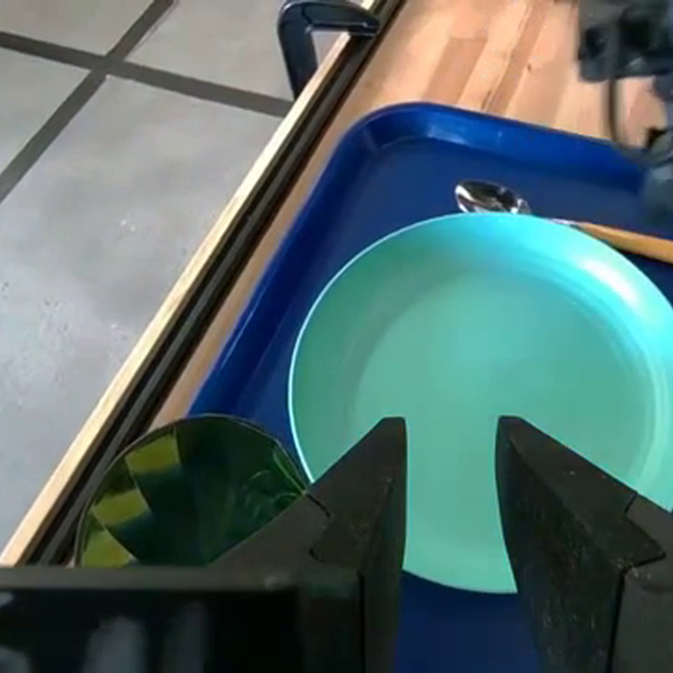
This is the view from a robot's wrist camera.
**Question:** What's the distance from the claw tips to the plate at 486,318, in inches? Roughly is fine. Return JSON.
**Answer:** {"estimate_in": 13}

